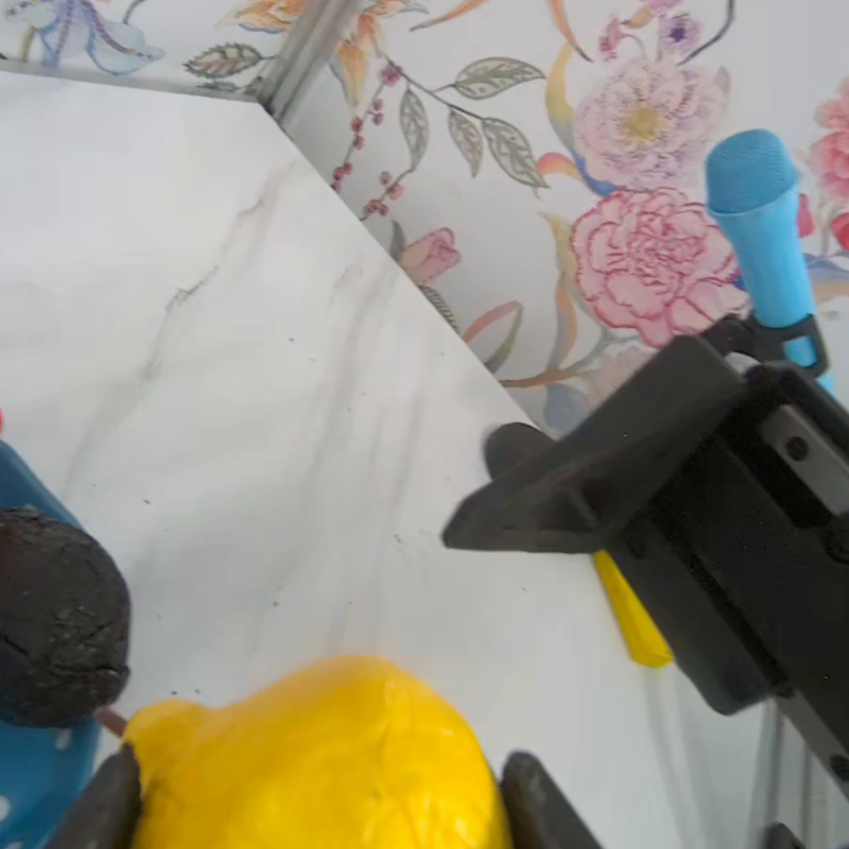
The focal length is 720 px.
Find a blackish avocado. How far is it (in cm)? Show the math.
Location: (39, 591)
Opposite edges: (30, 511), (51, 726)
Size in pixels = √((51 - 30)² + (726 - 511)²) = 216 px
Actual size ≈ 6.9 cm
Depth = focal length × actual size / size in pixels = 720 × 6.9 / 216 = 23.0 cm
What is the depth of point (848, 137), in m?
0.559
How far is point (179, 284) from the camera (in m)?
0.486
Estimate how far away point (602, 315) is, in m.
0.689
